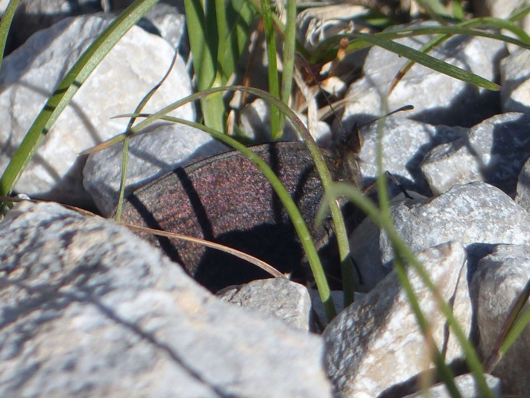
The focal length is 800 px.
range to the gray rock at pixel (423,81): 4 inches
